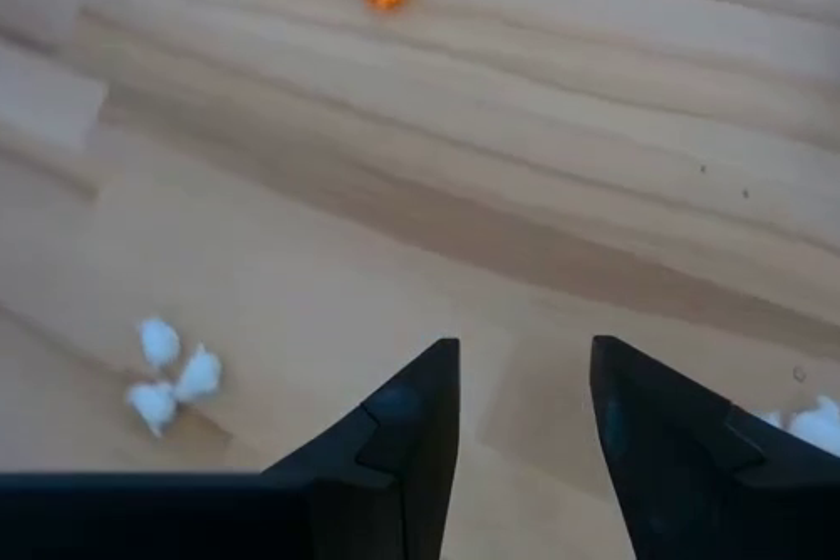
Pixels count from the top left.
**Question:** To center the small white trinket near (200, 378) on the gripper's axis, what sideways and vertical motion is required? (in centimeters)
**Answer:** left 13.6 cm, down 7.9 cm

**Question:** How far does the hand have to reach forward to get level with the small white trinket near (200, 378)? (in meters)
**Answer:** 0.113 m

